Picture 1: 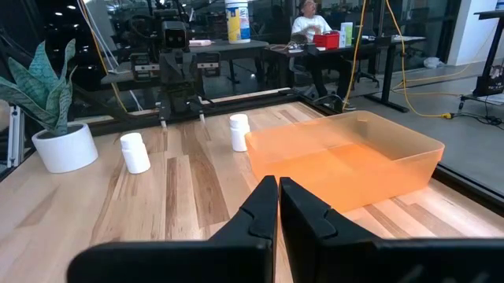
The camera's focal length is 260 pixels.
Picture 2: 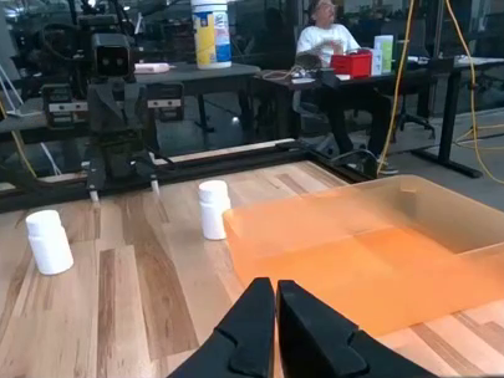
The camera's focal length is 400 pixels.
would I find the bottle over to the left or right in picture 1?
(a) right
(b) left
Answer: (b) left
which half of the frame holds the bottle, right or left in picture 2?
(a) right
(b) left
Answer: (b) left
